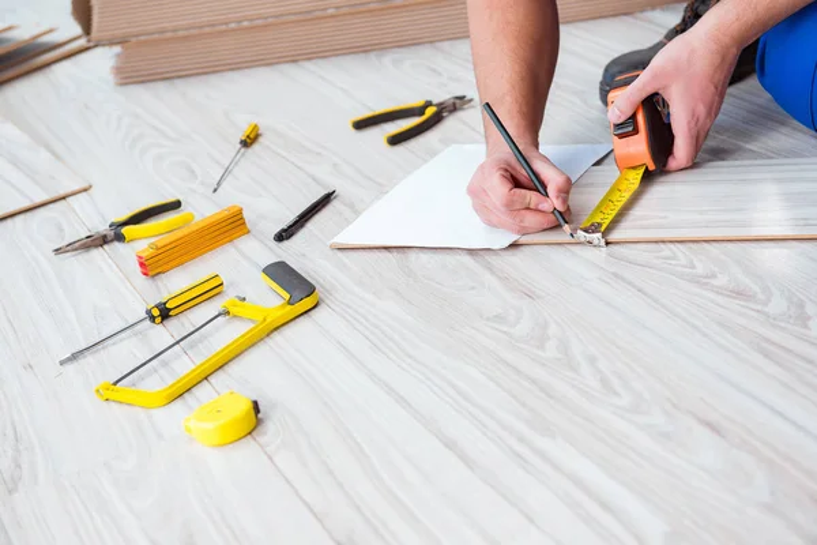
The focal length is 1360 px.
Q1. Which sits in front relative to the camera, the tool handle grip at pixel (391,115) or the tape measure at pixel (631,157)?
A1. The tape measure

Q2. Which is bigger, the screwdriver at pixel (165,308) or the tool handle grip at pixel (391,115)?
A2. The screwdriver

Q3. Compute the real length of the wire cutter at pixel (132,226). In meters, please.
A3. 0.16m

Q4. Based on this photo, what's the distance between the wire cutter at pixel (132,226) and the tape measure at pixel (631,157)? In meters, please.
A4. 0.54m

